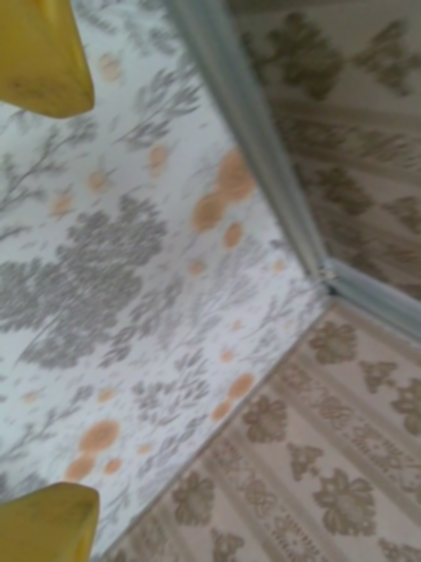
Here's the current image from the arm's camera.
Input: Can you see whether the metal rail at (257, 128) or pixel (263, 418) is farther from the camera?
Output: Pixel (263, 418)
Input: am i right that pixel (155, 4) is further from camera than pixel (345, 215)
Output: No
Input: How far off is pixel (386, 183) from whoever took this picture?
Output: 12.7 inches
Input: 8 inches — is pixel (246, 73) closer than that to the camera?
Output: No
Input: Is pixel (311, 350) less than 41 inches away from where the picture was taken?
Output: Yes
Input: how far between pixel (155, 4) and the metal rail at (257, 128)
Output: 4.6 inches
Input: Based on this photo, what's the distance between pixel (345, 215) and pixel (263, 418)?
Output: 11.3 inches
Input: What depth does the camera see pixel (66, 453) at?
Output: 13.7 inches
